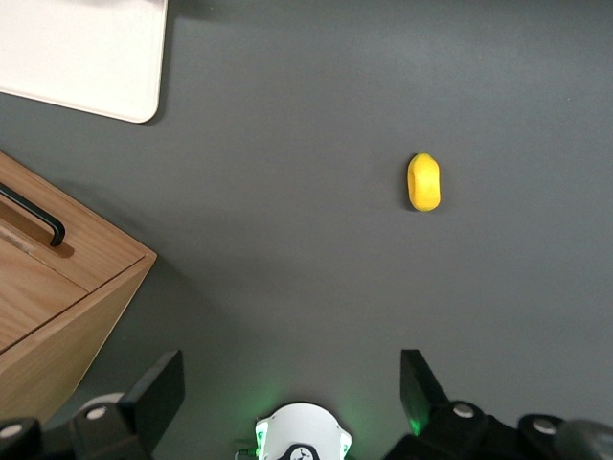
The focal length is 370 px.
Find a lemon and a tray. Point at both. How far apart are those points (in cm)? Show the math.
Lemon: pixel (423, 181), depth ≈ 52.2 cm
Tray: pixel (86, 54), depth ≈ 53.5 cm
Difference across the image ≈ 52.3 cm
Depth difference = 53.5 - 52.2 = 1.3 cm
Straight-line distance = sqrt(difference across the image^2 + depth difference^2) = sqrt(52.3^2 + 1.3^2) = 52.3 cm
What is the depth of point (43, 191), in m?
0.57
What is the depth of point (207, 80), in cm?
53.9
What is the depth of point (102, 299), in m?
0.48
